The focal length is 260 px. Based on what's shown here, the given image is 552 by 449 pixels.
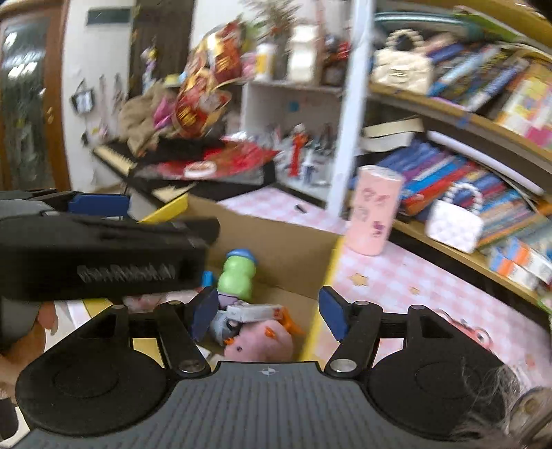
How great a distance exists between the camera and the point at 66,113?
161.3 cm

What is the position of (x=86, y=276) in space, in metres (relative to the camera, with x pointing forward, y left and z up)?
(0.066, 0.057, -0.015)

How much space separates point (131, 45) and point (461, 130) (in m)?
2.66

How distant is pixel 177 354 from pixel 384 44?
64.4cm

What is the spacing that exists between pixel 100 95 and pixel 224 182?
216.0 centimetres

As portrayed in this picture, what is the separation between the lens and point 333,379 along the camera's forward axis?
0.05 m

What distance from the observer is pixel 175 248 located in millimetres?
94

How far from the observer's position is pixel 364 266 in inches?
17.83

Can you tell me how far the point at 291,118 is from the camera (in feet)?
3.11

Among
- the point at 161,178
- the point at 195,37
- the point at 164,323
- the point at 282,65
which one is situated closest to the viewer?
the point at 164,323

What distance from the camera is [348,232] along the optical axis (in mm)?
505

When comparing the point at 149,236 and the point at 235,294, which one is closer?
the point at 149,236

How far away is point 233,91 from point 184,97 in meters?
0.18

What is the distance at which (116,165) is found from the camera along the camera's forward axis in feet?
2.69

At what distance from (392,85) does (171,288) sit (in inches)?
21.61

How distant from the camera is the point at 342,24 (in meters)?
0.59

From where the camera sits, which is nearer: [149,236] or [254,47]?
[149,236]

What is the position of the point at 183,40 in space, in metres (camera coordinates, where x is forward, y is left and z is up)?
(1.241, 0.535, 1.195)

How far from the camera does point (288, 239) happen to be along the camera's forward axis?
1.103ft

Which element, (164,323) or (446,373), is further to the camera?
(164,323)

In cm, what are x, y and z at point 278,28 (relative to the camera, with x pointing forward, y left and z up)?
(66.2, -3.7, 66.6)

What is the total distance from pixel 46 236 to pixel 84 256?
16mm

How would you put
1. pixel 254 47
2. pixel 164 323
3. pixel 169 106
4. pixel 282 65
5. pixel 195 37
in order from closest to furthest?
pixel 164 323 < pixel 282 65 < pixel 254 47 < pixel 169 106 < pixel 195 37
